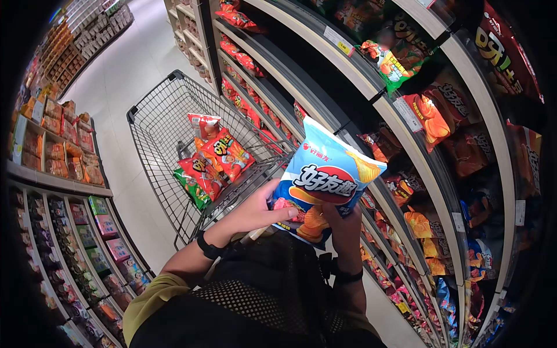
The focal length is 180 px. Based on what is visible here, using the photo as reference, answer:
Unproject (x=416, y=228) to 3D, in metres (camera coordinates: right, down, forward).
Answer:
(0.555, 0.245, 0.548)

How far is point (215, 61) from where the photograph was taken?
3.319 ft

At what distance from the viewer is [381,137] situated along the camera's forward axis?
568mm

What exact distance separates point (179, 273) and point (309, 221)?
28.8 cm

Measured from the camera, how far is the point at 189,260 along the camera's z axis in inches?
11.46

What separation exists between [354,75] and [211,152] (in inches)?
26.59

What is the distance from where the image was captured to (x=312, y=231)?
1.051ft

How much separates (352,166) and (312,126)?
0.093 m

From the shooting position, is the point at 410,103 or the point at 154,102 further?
the point at 154,102

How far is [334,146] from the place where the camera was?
0.287 meters

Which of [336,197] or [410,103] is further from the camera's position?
[410,103]

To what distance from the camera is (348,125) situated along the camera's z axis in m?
0.643

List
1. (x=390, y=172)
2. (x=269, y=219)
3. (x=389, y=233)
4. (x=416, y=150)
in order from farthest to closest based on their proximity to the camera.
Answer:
(x=389, y=233), (x=390, y=172), (x=416, y=150), (x=269, y=219)

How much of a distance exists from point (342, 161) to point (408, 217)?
0.554m

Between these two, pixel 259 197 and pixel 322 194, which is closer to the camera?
pixel 322 194

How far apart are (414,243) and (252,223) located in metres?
0.779

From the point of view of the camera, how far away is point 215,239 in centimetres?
31.1

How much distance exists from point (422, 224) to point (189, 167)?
98.4 cm

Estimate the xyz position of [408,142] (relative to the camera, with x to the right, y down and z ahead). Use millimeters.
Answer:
(324, -67, 364)

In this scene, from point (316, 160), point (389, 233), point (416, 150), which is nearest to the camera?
point (316, 160)

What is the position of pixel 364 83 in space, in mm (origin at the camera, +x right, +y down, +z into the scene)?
(206, -212, 371)

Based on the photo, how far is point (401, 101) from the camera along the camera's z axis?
0.336 metres

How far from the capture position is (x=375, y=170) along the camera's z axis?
277 mm
